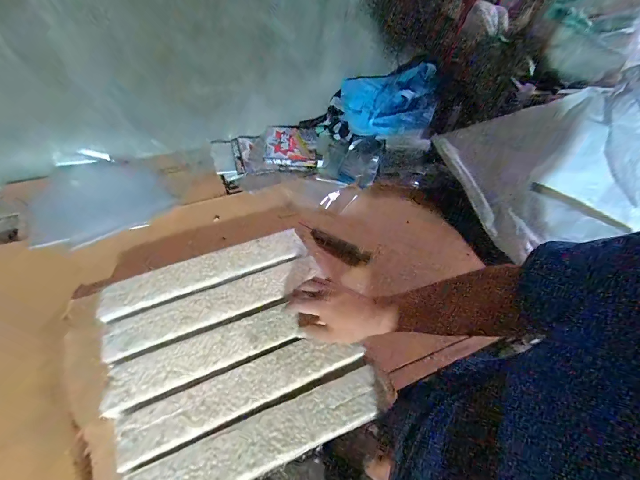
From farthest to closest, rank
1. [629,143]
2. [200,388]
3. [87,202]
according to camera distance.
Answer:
[87,202] → [629,143] → [200,388]

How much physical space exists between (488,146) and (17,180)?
1.105 m

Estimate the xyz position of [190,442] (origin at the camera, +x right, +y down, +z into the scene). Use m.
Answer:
(-0.174, 0.272, 0.432)

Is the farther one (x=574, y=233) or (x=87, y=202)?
(x=87, y=202)

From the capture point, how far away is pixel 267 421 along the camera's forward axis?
0.455m

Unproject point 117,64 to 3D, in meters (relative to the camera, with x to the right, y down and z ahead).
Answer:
(-0.400, -0.346, 0.636)

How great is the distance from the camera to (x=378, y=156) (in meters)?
0.803

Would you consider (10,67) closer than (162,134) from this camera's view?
Yes

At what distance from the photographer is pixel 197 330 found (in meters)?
0.526

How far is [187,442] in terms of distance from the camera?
0.432m

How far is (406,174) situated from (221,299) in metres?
0.520

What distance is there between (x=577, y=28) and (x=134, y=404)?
104.0 cm

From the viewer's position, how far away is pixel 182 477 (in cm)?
40.8

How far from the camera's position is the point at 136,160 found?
2.629 ft

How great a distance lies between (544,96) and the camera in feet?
2.345

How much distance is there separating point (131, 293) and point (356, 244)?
17.91 inches

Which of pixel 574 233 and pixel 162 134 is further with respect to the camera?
pixel 162 134

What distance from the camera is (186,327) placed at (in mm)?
525

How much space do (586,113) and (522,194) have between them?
0.200 m

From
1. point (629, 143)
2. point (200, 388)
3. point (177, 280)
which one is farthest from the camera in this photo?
point (629, 143)

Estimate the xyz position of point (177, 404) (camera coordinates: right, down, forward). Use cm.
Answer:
(-20.2, 23.3, 45.7)

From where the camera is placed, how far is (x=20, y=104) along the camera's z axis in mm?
647

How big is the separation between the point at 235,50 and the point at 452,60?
50.3 cm
